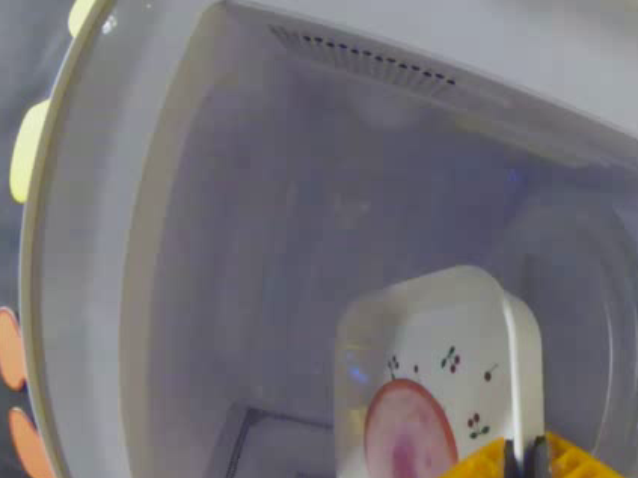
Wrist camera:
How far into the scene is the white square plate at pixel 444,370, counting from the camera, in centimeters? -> about 17.0 cm
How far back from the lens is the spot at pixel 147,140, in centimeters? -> about 11.2 cm
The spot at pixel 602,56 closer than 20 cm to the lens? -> yes
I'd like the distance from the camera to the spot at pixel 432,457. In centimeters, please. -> about 16.4 cm
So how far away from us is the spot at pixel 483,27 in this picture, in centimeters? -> about 10.0 cm
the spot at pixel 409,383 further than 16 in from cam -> no
